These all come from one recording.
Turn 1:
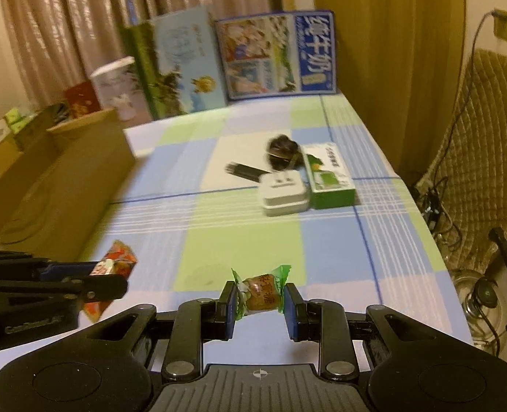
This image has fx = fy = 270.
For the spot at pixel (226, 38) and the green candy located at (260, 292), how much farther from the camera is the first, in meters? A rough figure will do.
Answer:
0.44
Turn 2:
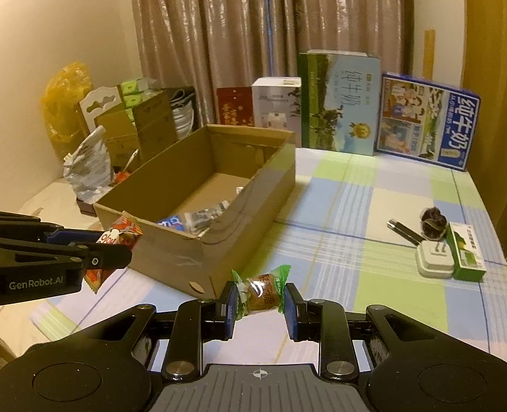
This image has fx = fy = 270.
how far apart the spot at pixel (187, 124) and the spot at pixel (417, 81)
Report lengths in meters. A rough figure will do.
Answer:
1.42
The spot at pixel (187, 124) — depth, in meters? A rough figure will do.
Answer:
1.68
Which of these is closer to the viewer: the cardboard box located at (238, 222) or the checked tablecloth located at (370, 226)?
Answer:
cardboard box
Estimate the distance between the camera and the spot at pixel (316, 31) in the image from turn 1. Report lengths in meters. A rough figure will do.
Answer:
0.54
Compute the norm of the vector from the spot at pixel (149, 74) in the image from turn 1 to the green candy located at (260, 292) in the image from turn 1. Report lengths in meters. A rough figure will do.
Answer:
0.64
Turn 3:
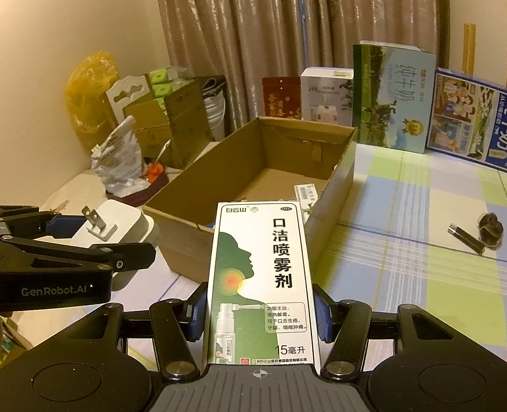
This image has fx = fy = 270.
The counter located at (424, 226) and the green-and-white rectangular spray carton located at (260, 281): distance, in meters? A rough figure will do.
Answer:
0.43
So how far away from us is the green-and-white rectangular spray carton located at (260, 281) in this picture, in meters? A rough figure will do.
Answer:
0.13
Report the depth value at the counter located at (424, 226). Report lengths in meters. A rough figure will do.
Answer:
0.42
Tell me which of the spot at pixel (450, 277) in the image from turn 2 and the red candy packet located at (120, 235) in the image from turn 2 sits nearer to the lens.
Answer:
red candy packet located at (120, 235) in the image from turn 2
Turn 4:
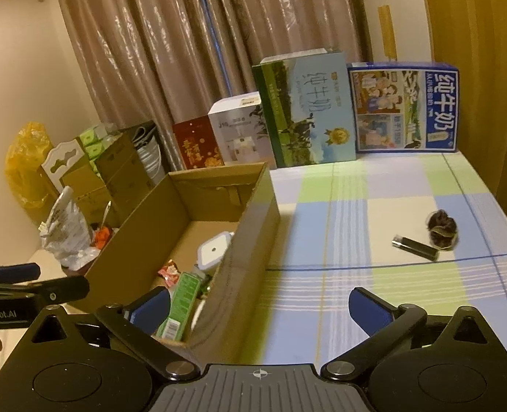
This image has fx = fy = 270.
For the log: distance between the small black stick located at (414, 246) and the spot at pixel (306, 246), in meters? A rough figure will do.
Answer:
0.19
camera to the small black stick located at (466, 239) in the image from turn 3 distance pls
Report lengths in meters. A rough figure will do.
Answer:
0.37
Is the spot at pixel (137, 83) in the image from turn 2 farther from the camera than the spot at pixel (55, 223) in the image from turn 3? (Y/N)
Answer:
Y
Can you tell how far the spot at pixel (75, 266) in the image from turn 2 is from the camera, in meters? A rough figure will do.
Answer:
0.13
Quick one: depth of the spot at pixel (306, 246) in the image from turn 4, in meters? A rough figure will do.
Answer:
0.46
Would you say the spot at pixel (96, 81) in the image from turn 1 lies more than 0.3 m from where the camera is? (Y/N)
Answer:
Y
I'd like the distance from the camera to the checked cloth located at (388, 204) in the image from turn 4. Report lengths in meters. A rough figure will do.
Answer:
0.49
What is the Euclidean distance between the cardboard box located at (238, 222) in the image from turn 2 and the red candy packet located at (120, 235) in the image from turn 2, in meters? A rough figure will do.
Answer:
0.19
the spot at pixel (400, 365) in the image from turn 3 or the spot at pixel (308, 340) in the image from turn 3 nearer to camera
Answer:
spot at pixel (400, 365) in the image from turn 3
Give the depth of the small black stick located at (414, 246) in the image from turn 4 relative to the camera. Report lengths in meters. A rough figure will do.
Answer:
0.38
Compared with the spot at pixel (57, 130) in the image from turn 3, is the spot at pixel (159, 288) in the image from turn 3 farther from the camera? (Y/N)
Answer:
N
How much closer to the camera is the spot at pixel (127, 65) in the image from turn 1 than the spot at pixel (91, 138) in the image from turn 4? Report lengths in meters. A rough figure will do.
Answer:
0.73
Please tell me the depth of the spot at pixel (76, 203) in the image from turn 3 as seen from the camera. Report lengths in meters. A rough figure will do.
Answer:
1.20
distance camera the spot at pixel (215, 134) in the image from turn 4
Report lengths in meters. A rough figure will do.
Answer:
0.67
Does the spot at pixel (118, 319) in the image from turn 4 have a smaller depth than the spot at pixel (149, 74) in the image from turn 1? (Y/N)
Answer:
Y
